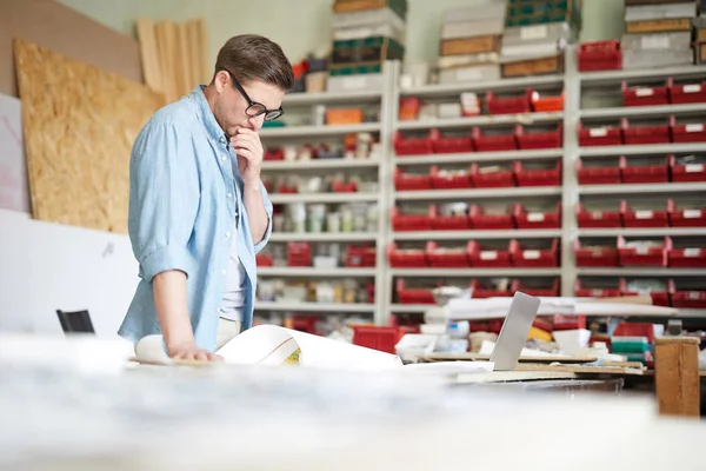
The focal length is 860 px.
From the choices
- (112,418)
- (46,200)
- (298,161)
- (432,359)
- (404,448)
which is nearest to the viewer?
(404,448)

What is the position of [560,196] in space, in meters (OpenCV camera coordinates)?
(1.31, -0.25, 5.43)

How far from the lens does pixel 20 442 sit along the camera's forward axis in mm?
346

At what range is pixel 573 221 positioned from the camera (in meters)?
5.23

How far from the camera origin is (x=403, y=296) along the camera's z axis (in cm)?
552

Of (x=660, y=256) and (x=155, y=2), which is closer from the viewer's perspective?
(x=660, y=256)

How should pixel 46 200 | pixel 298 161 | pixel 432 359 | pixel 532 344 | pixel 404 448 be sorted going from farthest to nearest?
pixel 298 161
pixel 46 200
pixel 532 344
pixel 432 359
pixel 404 448

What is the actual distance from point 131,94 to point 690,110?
11.6 ft

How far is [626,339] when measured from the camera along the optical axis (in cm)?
352

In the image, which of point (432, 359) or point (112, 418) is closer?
point (112, 418)

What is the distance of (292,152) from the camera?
597 centimetres

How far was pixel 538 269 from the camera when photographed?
5277mm

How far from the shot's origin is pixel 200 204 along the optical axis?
5.90 ft

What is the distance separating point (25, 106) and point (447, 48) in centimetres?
263

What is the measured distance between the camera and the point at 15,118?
15.5 feet

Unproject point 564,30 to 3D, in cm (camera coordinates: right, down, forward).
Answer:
(130, -127, 529)

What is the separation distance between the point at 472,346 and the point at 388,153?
2404mm

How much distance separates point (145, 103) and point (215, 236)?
4.30m

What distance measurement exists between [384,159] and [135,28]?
2234mm

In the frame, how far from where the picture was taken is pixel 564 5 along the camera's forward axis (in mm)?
5297

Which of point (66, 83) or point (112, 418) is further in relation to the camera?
point (66, 83)

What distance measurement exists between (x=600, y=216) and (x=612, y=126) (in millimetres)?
711

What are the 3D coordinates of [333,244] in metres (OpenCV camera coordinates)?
(-0.13, 0.06, 5.94)
